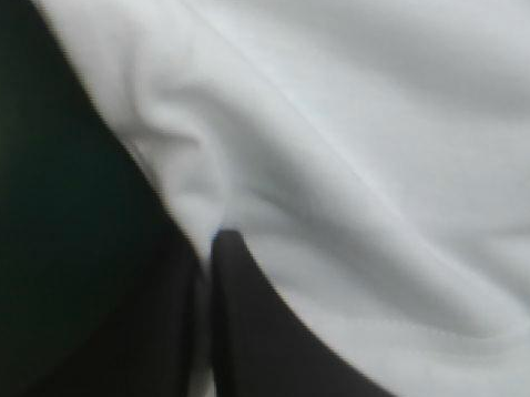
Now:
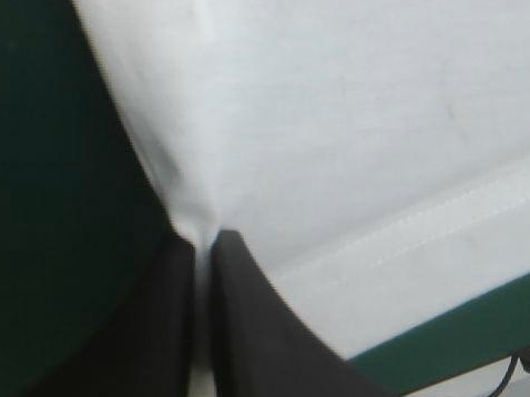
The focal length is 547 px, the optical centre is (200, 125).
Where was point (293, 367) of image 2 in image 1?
on the gripper
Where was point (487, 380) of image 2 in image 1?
out of view
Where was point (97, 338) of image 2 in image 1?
on the gripper
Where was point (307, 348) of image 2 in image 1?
on the gripper
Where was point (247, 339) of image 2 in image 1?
on the gripper
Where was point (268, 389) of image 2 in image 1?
on the gripper
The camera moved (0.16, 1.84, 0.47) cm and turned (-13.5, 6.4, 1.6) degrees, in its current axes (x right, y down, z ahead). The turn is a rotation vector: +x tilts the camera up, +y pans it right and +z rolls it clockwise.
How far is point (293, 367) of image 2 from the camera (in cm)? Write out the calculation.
In image 1: it moves with the camera, so can't triangulate
Estimated depth ≈ 6.9 cm
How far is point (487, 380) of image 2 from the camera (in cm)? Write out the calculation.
In image 1: out of view, so can't triangulate
Estimated depth ≈ 34.8 cm
